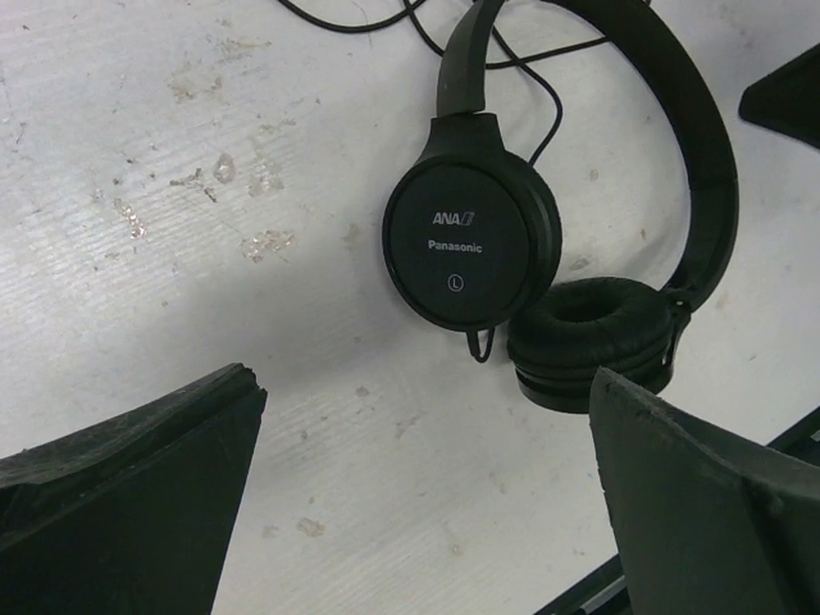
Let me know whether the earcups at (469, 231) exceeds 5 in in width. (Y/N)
N
